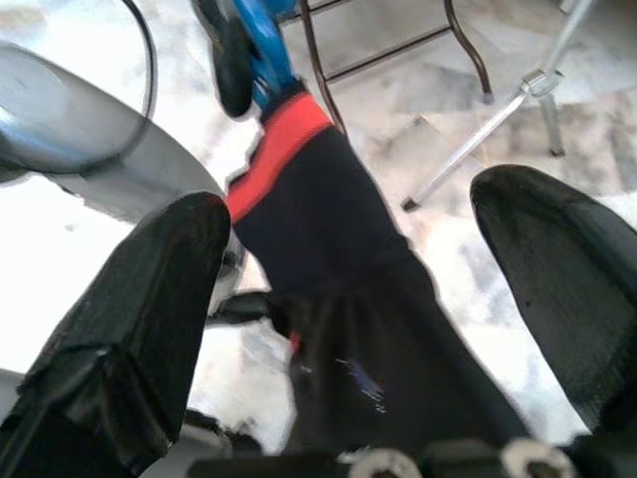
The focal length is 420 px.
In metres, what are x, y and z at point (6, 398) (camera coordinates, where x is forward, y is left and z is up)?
(0.234, 0.177, -0.090)

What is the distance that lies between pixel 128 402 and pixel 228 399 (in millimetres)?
805

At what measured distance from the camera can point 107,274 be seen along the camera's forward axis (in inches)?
2.63

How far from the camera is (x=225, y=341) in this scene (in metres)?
0.861

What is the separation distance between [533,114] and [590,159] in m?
0.184

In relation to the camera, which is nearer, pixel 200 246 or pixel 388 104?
pixel 200 246

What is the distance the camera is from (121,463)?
0.065 metres

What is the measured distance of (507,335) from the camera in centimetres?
85.7

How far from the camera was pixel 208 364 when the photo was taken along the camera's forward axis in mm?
841

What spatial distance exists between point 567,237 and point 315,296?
0.555ft

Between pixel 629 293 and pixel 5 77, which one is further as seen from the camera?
pixel 5 77

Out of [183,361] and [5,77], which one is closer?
[183,361]

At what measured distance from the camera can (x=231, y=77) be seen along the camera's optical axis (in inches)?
8.44

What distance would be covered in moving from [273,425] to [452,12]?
105.9 cm

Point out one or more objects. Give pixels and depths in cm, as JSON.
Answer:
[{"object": "garment", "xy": [339, 305], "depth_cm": 21.8}]

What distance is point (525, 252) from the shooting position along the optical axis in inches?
3.33

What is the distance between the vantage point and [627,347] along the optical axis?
0.062m

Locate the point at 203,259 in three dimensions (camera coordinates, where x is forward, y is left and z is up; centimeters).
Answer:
(8.5, 2.4, -0.4)
